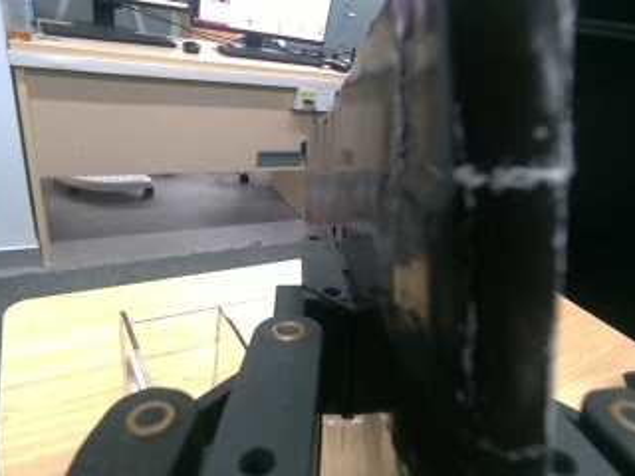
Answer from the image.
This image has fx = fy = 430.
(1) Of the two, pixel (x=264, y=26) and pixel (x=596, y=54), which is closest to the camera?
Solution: pixel (x=596, y=54)
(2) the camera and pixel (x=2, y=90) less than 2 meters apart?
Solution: yep
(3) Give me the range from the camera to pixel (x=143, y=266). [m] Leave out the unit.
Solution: 1.58
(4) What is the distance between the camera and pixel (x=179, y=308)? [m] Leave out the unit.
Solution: 0.54
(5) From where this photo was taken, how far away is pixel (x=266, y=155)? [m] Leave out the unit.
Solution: 1.75
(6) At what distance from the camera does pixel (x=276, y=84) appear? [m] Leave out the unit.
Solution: 1.60
